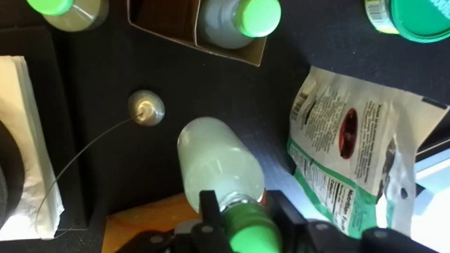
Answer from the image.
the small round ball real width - 3.8 centimeters.
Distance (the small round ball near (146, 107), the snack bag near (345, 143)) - 20.0 centimeters.
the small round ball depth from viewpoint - 37.8 centimeters.
